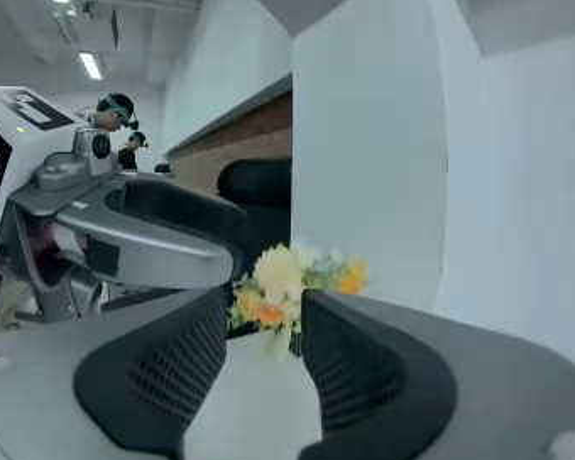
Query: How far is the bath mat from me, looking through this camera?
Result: I can't spot any bath mat.
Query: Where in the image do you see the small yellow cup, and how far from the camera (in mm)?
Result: There isn't a small yellow cup in this view.
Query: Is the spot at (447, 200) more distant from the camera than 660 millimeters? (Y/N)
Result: N
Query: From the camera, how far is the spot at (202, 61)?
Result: Around 1709 millimeters.
